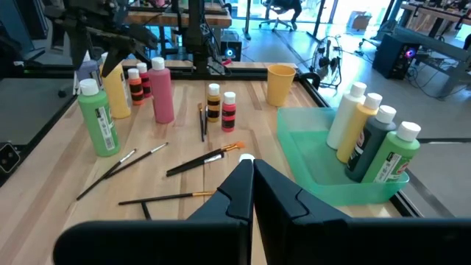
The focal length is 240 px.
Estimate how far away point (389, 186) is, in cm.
41.0
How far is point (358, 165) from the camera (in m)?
0.468
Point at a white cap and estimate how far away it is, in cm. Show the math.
Position in the image: (409, 129)
Edge pixels: (404, 139), (412, 122)
Span in pixels = √((412 − 404)² + (139 − 122)²) = 19 px
Actual span ≈ 3.1 cm
Distance = focal length × actual span / span in pixels = 240 × 3.1 / 19 = 39.2 cm
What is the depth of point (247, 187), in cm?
7.6
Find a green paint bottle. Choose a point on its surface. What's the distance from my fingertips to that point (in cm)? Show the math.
Where the fingertips would meet: pixel (256, 170), depth ≈ 10.9 cm
Green paint bottle: pixel (93, 103), depth ≈ 43.0 cm
Ahead = object depth − fingertip depth = 43.0 − 10.9 = 32.1 cm
Right of the fingertips ≈ -26.4 cm
Down from the fingertips ≈ -6.7 cm
Distance = √(ahead² + right² + down²) = √(32.1² + (-26.4)² + (-6.7)²) = 42.1 cm
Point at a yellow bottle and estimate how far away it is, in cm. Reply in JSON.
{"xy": [365, 110], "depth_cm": 46.1}
